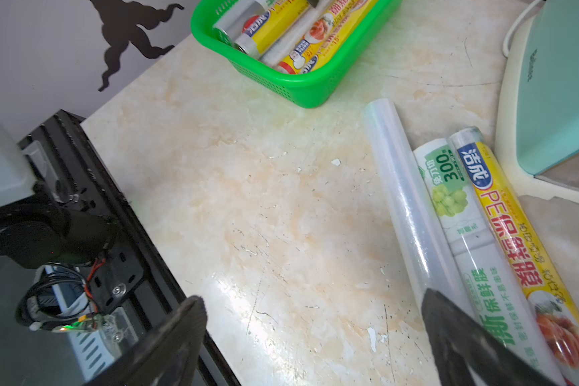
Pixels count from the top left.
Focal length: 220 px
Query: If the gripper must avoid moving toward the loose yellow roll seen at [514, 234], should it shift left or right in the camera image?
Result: left
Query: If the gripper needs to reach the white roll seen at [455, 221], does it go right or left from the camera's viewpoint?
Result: right
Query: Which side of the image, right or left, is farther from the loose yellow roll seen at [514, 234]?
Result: left
